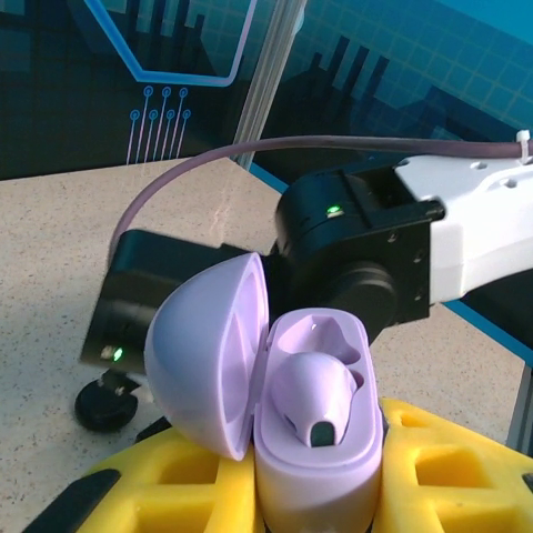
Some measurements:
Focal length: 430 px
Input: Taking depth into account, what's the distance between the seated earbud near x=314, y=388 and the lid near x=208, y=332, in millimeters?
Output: around 19 millimeters
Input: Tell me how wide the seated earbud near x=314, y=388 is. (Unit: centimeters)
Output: around 1.4 centimeters
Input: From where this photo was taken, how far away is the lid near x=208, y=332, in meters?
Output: around 0.070 meters
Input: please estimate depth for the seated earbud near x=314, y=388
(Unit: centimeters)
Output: around 6.8 centimeters
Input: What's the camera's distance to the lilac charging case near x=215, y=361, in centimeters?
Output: around 6.7 centimeters
